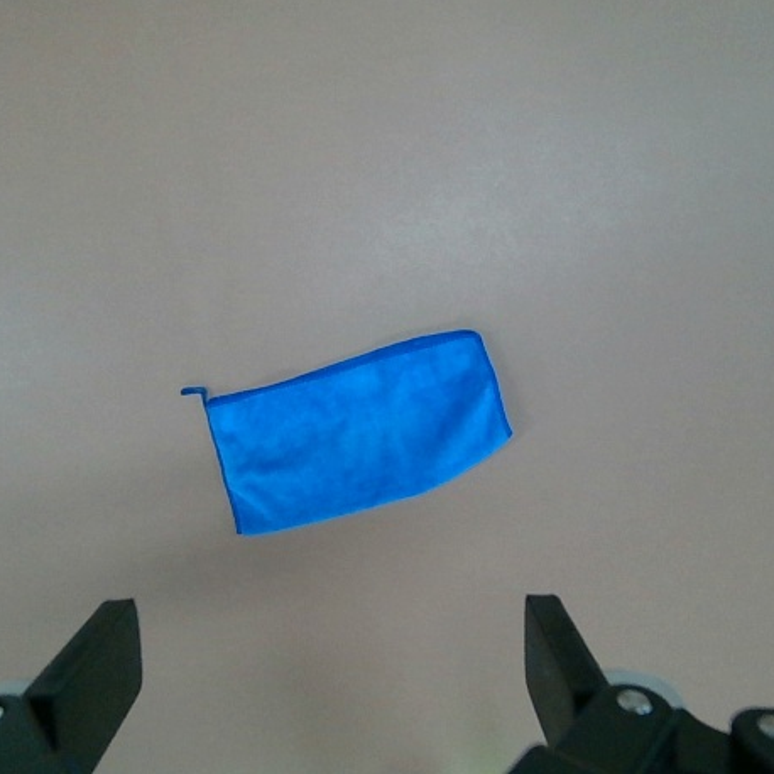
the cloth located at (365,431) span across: 15.0 cm.
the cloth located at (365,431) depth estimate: 65.9 cm.
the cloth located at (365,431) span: 28.9 cm.
